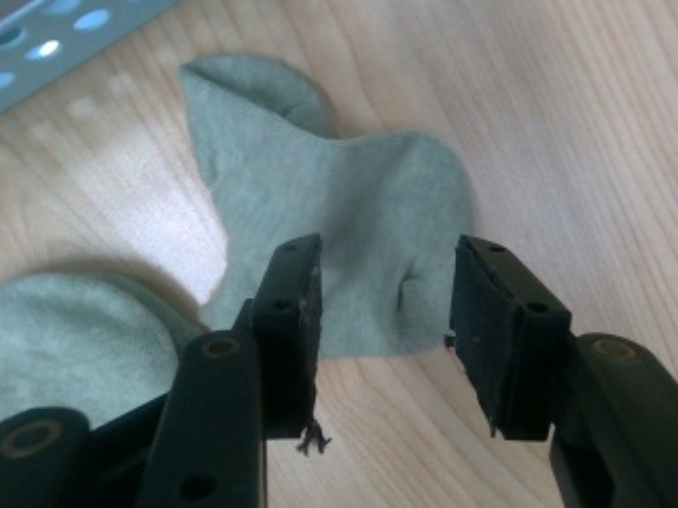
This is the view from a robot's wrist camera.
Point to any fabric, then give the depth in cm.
x=340, y=236, 14.4 centimetres
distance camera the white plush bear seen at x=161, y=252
I can't see the white plush bear here.
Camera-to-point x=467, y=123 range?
14.9 centimetres.
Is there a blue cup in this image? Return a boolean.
False
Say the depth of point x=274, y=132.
13.7 centimetres.
